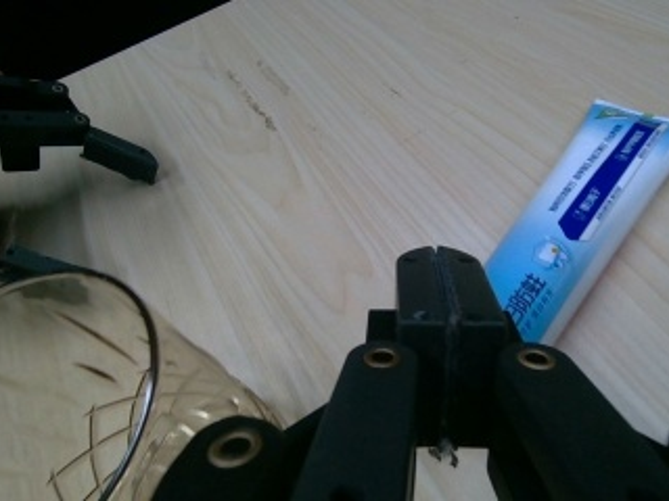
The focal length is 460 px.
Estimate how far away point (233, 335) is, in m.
0.22
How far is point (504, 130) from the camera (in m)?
0.27
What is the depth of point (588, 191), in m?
0.20
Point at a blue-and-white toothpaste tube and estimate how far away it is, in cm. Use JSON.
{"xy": [630, 145], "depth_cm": 22.0}
